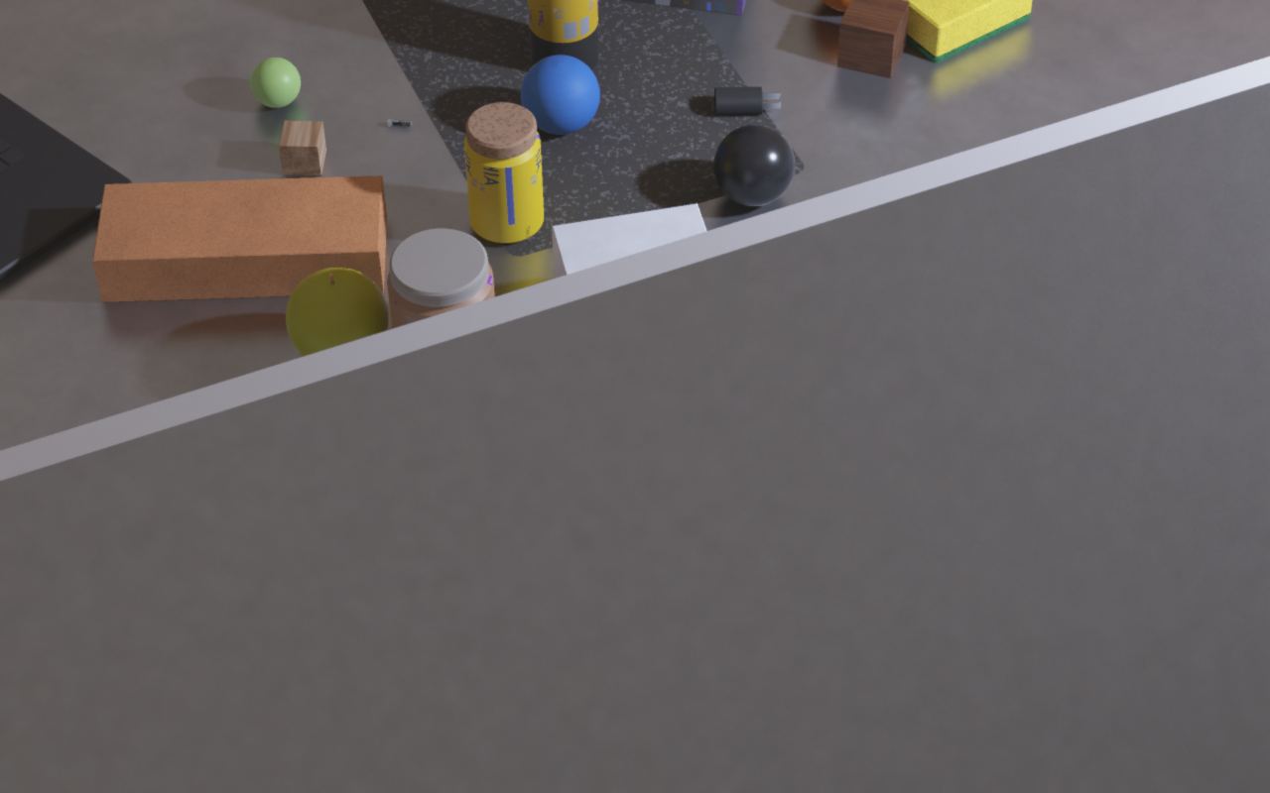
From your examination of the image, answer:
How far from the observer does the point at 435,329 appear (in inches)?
51.90

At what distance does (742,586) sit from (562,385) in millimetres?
263

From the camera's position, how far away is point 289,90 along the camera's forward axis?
6.958 ft

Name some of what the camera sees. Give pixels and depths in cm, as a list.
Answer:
- block [873, 36]: 213.9 cm
- box [236, 236]: 196.5 cm

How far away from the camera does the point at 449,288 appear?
5.999 ft

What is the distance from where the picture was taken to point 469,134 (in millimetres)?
1957

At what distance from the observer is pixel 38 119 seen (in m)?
2.118

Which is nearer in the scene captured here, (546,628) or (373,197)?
(546,628)

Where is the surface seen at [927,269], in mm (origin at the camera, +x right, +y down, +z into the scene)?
(169, -74, 1438)

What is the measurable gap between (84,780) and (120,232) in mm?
645

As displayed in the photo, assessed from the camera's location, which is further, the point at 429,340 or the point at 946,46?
the point at 946,46

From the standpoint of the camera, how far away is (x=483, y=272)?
1.843 meters

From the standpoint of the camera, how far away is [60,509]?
1.279m

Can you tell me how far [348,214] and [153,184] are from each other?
0.165 meters

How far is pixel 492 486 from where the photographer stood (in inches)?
55.47

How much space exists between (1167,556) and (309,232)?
0.709m

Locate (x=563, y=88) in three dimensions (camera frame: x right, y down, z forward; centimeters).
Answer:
(-6.0, -25.6, 206.8)

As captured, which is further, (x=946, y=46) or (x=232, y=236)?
(x=946, y=46)
